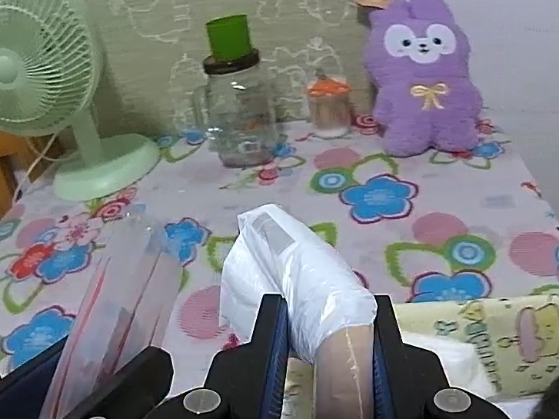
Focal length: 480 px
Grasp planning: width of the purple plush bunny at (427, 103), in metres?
Approximately 0.119 m.
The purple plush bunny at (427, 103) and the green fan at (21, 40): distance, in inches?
I get 18.9 in.
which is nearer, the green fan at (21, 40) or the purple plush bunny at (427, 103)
The green fan is closer.
